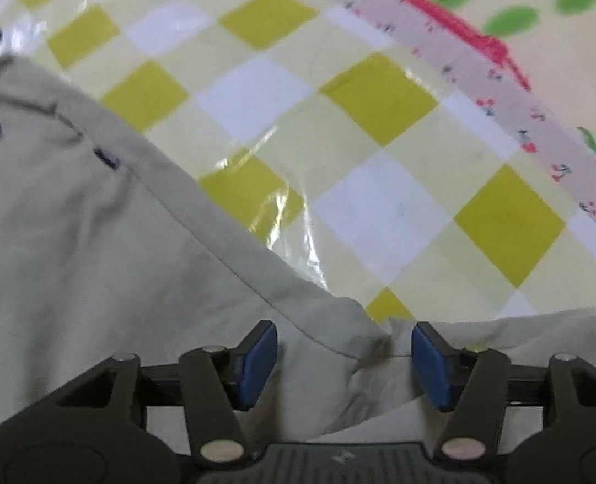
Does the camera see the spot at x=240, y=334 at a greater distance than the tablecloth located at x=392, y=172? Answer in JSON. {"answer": false}
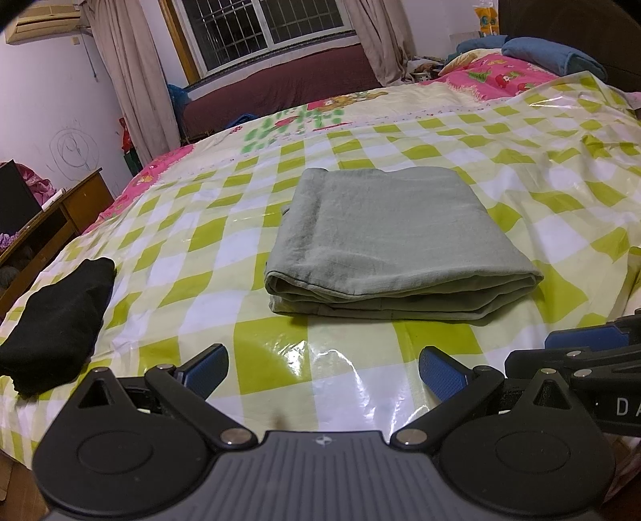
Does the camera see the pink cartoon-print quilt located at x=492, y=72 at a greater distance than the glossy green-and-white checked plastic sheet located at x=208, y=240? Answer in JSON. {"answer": true}
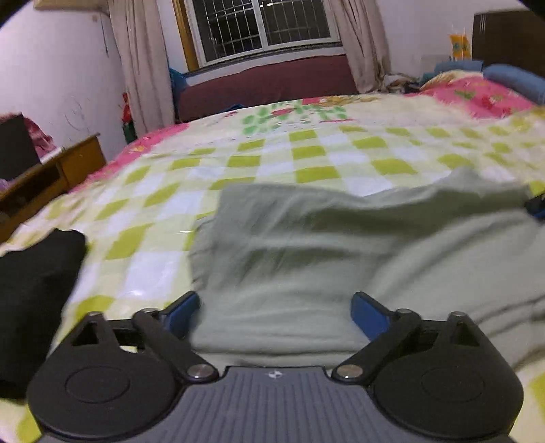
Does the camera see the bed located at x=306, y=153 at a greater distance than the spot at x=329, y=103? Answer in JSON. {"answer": false}
